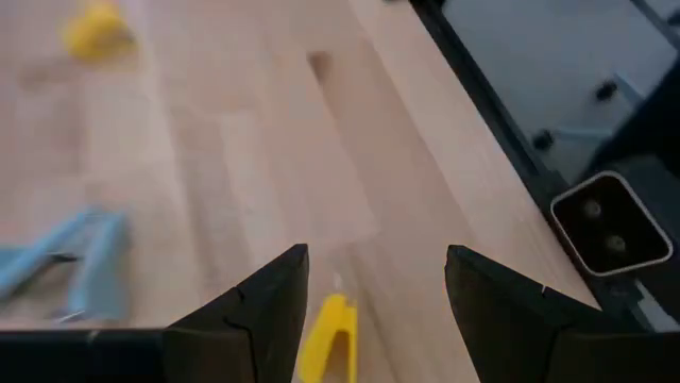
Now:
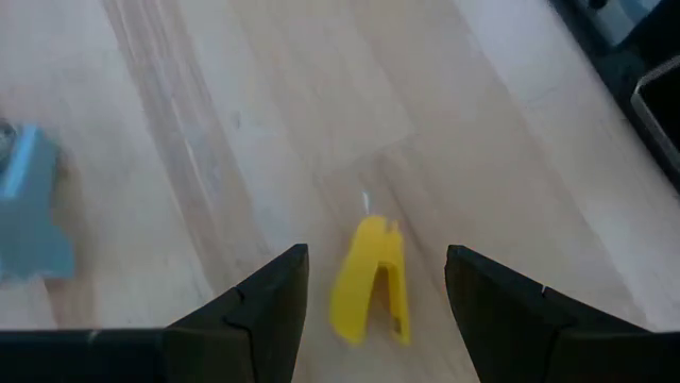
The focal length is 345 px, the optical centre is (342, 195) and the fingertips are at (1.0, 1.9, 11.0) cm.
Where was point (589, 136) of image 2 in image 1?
[517, 237]
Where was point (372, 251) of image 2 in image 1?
[333, 320]
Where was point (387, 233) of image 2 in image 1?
[347, 306]
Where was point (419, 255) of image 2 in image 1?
[374, 331]
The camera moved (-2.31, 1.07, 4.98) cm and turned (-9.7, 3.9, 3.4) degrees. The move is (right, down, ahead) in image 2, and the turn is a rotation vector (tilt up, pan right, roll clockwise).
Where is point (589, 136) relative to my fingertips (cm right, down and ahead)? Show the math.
Same point in image 1: (517, 237)
Lens distortion: small
Without the rotation = (517, 237) rotated by (9.7, -3.9, -3.4) degrees = (488, 169)
Shift in x = 488 - 589 = -101 px
Pixels from centre = 488 - 342 = 146 px
Depth = (focal length × move right - pixels from centre × move ahead) / shift = (345 × (-2.31) - 146 × 4.98) / (-101) = (-796.95 - 727.08) / (-101) = -1524.03 / (-101) = 15.1 cm
Right of the camera ≈ 11.0 cm
Down from the camera ≈ -2.6 cm
Offset = (right, down, depth) - fingertips = (11.0, -2.6, 15.1) - (1.0, 1.9, 11.0) = (10.0, -4.5, 4.1) cm
Between the fingers? no
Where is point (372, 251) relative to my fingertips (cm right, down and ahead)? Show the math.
Same point in image 1: (333, 320)
Lens distortion: small
Without the rotation = (333, 320) rotated by (9.7, -3.9, -3.4) degrees = (316, 258)
Shift in x = 316 - 372 = -56 px
Pixels from centre = 316 - 342 = -26 px
Depth = (focal length × move right - pixels from centre × move ahead) / shift = (345 × (-2.31) - (-26) × 4.98) / (-56) = (-796.95 - (-129.48)) / (-56) = -667.47 / (-56) = 11.9 cm
Right of the camera = (x - centre x) × depth / focal length = (372 - 342) × 11.9 / 345 = 1.0 cm
Down from the camera = (y - centre y) × depth / focal length = (251 - 195) × 11.9 / 345 = 1.9 cm
Offset = (right, down, depth) - fingertips = (1.0, 1.9, 11.9) - (1.0, 1.9, 11.0) = (0.0, 0.0, 0.9) cm
Between the fingers? maybe
